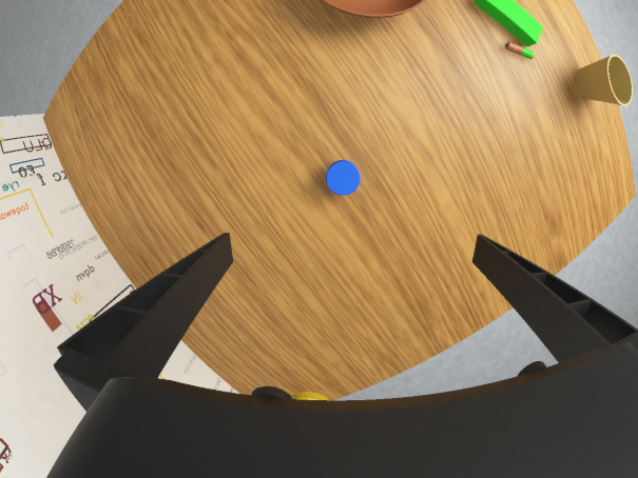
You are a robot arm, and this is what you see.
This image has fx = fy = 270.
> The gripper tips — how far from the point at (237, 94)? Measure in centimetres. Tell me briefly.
I'd put it at 33 centimeters.
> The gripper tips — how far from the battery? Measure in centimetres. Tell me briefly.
I'd put it at 42 centimeters.
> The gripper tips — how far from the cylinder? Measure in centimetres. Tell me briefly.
I'd put it at 23 centimeters.
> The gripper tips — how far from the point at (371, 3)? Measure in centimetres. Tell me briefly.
I'd put it at 36 centimeters.
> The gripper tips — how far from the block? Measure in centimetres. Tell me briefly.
I'd put it at 43 centimeters.
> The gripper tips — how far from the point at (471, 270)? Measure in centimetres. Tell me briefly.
I'd put it at 37 centimeters.
